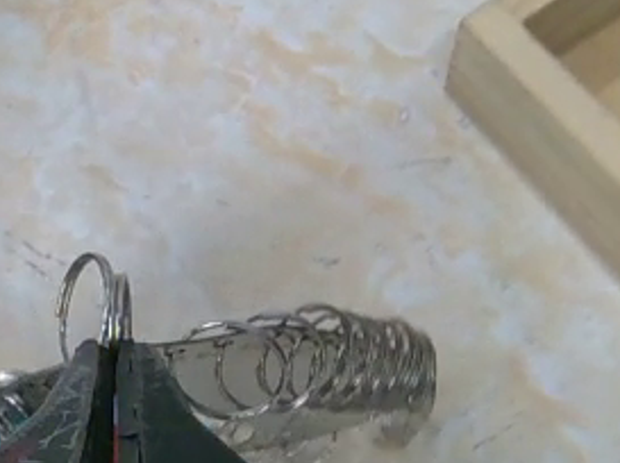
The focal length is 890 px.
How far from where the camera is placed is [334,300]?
1.117 feet

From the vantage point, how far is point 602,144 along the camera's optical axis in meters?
0.303

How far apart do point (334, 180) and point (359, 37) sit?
0.066 m

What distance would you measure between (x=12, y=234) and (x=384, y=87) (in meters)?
0.163

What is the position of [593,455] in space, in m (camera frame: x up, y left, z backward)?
(-0.075, -0.094, -0.319)

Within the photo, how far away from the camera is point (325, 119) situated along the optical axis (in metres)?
0.368

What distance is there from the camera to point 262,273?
0.344 m

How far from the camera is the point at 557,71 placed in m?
0.313

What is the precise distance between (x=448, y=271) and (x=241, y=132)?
98 mm

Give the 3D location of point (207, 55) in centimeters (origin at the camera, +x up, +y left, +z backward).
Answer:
(7.5, 4.4, -38.0)

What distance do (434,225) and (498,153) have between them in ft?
0.126

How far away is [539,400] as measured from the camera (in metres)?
0.327

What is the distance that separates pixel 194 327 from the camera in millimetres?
336

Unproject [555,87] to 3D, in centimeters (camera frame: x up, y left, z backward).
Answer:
(4.7, -7.9, -31.1)

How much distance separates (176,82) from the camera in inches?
14.79

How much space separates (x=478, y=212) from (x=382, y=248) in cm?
3.8

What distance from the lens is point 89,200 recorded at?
357mm

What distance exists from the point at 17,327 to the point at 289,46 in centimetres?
16.3
